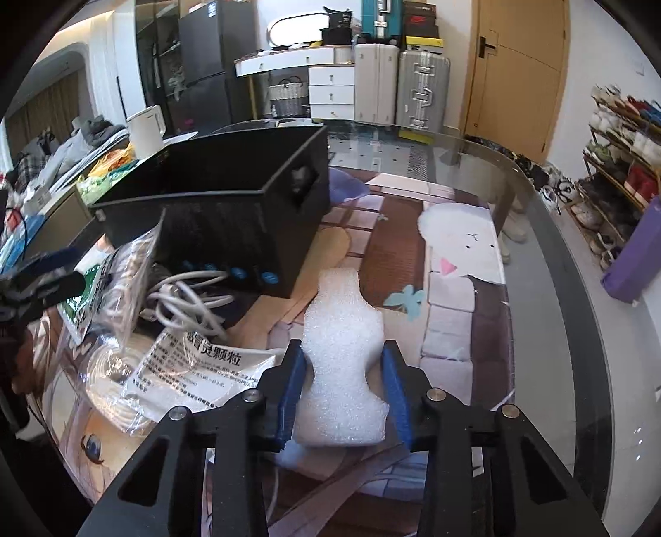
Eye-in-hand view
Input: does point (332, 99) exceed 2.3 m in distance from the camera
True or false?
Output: false
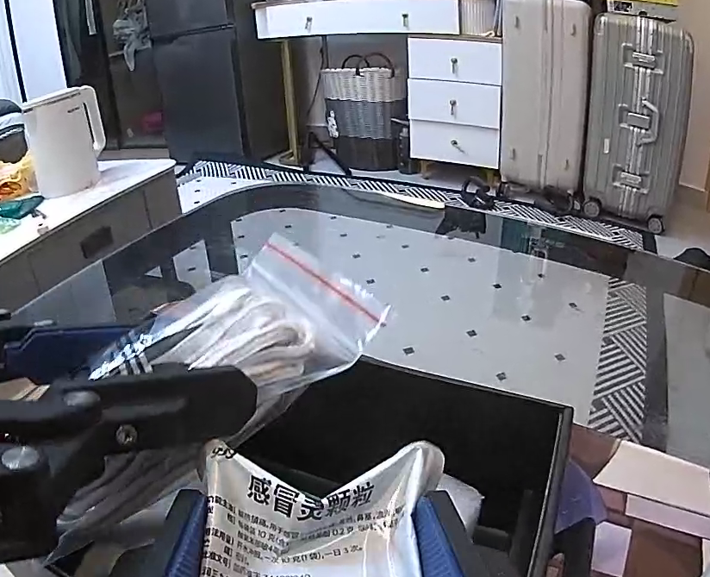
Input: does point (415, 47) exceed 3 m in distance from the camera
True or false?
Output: false
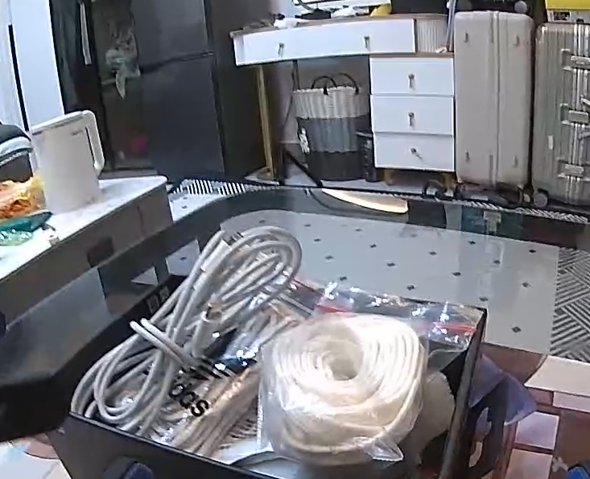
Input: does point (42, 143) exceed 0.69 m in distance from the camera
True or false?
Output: true
